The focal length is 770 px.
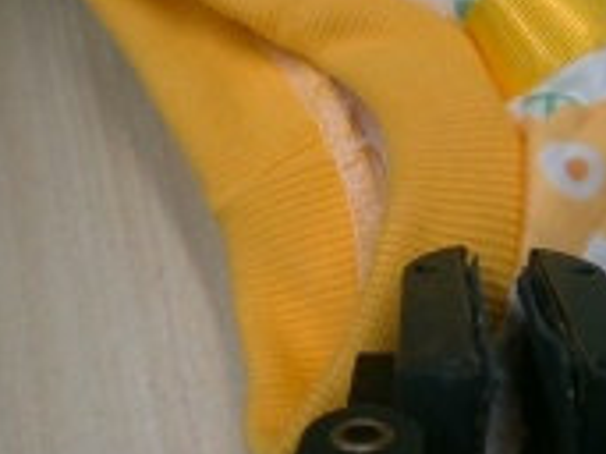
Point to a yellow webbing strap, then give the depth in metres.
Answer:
(604, 8), 0.103 metres

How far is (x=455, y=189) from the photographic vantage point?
91 mm

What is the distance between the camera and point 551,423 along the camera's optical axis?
0.074 meters

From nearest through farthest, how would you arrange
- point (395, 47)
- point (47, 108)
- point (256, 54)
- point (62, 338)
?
1. point (395, 47)
2. point (256, 54)
3. point (62, 338)
4. point (47, 108)

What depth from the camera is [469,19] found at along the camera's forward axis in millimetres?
108

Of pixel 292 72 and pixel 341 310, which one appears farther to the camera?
pixel 292 72

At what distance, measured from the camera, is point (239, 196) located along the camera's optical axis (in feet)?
0.371

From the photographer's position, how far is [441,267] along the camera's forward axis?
8.5 centimetres

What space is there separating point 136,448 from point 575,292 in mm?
87

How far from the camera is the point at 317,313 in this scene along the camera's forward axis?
0.100 meters

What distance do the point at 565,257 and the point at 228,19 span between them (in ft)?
0.253

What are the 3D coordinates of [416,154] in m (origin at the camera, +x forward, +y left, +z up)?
(0.095, -0.014, 0.009)

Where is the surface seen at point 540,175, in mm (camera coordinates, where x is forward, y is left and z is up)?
(91, -29, 6)

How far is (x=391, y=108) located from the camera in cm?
10.1

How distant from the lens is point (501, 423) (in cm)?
8.5

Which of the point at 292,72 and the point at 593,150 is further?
the point at 292,72

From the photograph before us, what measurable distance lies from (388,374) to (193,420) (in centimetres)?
6.5

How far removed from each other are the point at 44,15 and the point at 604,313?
0.163 m
